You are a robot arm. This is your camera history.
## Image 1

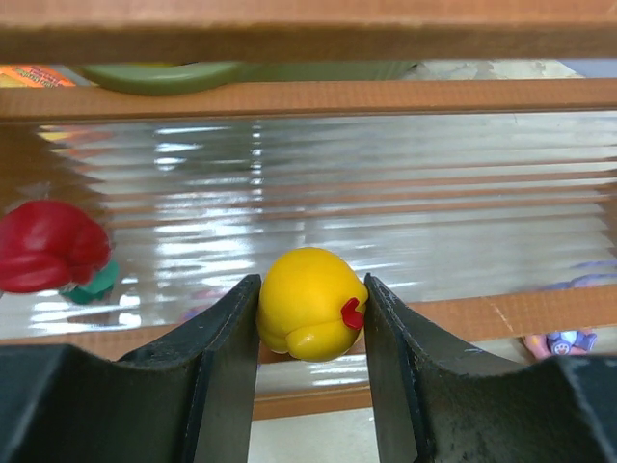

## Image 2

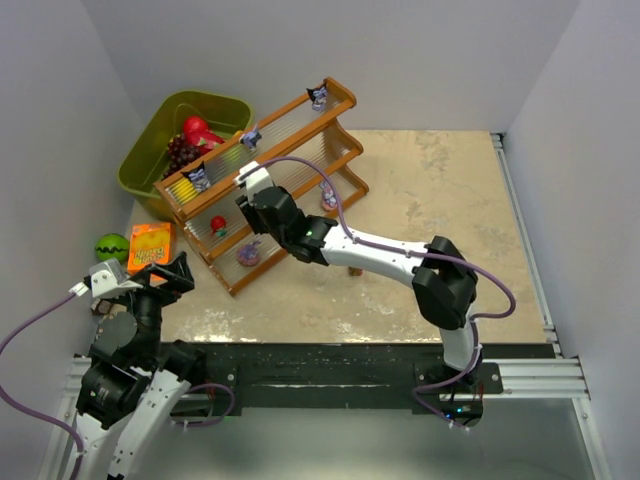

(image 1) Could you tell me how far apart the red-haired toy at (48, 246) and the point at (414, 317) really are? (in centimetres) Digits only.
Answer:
11.6
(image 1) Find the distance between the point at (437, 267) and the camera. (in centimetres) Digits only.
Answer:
31.6
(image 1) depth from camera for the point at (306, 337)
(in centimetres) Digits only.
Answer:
10.9
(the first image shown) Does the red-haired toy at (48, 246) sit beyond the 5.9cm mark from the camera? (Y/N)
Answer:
Y.
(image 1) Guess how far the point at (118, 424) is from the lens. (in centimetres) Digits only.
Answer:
4.8
